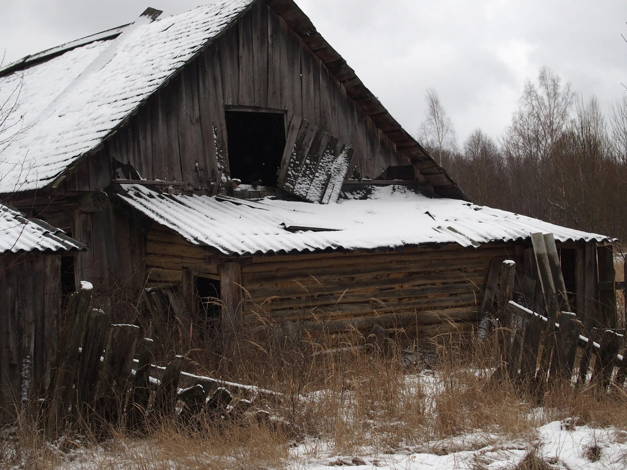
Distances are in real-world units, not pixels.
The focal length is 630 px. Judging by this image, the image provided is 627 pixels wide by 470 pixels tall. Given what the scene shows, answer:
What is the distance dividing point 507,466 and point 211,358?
3.36 metres

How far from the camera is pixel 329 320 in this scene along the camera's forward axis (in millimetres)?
8831

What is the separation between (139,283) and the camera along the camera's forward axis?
961cm

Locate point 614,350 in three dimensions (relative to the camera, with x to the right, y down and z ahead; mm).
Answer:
(2836, 1087, 5933)

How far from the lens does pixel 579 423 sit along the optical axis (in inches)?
216

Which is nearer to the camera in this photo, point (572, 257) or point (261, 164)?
point (572, 257)

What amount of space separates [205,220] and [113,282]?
1796 mm

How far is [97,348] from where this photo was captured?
532 cm

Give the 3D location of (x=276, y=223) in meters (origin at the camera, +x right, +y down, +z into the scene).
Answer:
(-0.53, -0.17, 9.10)

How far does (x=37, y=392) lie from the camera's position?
5.62 metres

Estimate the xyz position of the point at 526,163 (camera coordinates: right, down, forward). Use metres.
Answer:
(11.70, -3.94, 34.53)

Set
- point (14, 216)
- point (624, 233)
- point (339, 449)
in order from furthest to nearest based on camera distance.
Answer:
1. point (624, 233)
2. point (14, 216)
3. point (339, 449)

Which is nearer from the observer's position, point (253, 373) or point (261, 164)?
point (253, 373)

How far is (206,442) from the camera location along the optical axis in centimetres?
498

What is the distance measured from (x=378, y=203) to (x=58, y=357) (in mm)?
7212

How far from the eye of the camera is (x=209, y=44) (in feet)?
33.5

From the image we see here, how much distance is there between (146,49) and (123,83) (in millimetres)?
1752

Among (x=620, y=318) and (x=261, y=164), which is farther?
(x=261, y=164)

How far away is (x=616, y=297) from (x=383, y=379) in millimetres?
6932

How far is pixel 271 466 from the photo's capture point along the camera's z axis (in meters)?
4.65

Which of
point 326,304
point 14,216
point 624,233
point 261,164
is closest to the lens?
point 14,216

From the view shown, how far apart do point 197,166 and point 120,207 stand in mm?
1507

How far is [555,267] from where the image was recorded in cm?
984
